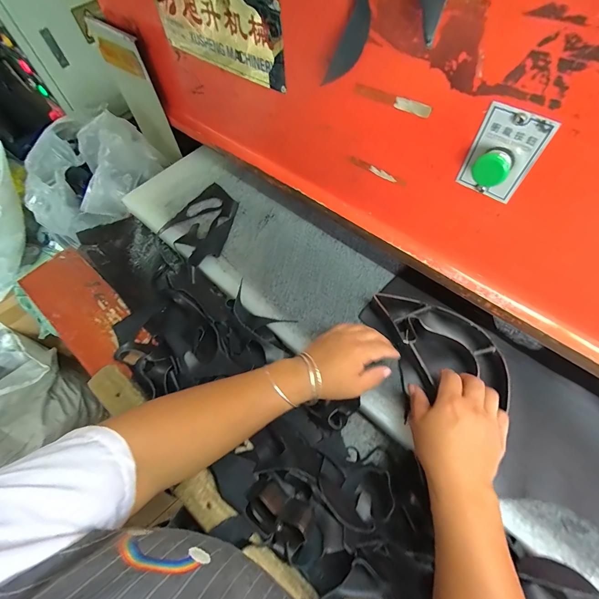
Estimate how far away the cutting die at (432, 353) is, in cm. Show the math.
Edge pixels: (360, 319), (503, 357)
Real size: about 21.5 cm
Size in pixels = sqrt((503 - 360)^2 + (357 - 319)^2) = 148 px
Focal length: about 310 px
Distance = focal length * real size / size in pixels = 310 * 21.5 / 148 = 45.0 cm
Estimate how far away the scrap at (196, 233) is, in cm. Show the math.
Edge pixels: (239, 204), (187, 258)
Real size: about 14.6 cm
Size in pixels = sqrt((239 - 187)^2 + (258 - 204)^2) = 75 px
Distance = focal length * real size / size in pixels = 310 * 14.6 / 75 = 60.3 cm
